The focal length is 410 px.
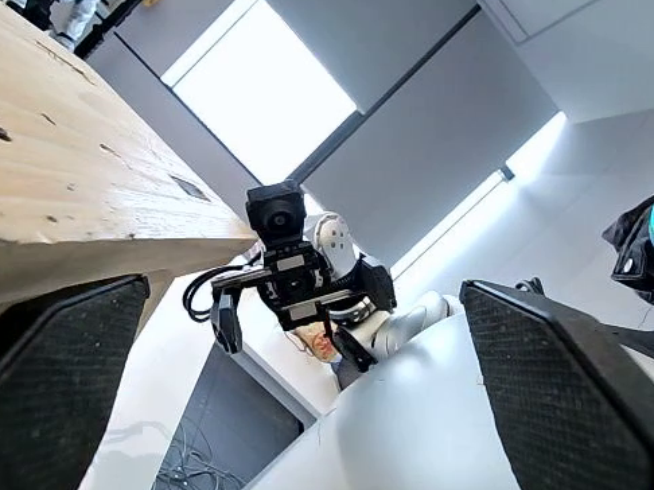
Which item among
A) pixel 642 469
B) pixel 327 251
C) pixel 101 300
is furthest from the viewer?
pixel 327 251

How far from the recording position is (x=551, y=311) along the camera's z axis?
2.86 inches

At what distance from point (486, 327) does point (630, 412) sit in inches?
1.51

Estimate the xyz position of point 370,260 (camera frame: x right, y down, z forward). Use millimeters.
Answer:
(35, 13, 325)

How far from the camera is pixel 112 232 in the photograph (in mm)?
96

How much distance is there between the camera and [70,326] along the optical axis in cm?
6.5

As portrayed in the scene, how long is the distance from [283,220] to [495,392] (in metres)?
0.24

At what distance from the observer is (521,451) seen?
7.7 centimetres

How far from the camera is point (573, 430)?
0.06 m

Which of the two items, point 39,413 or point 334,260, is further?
point 334,260

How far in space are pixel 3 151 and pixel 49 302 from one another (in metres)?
0.05

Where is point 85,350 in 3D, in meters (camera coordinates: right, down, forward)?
(-0.042, 0.018, 0.070)

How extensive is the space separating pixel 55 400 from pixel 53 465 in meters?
0.01

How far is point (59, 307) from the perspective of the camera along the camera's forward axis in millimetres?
64

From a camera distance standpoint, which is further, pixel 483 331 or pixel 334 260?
pixel 334 260

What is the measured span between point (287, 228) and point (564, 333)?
26.3 cm

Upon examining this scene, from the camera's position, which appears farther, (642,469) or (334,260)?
(334,260)

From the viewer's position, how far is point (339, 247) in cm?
32.4

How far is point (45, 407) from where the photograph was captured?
5.9 cm

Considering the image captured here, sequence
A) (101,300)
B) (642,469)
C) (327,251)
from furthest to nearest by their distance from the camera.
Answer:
(327,251) > (101,300) > (642,469)

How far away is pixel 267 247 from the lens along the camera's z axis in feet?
1.04

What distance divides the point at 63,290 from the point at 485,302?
86 millimetres

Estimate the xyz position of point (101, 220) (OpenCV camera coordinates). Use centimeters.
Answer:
(-5.5, -0.6, 9.8)
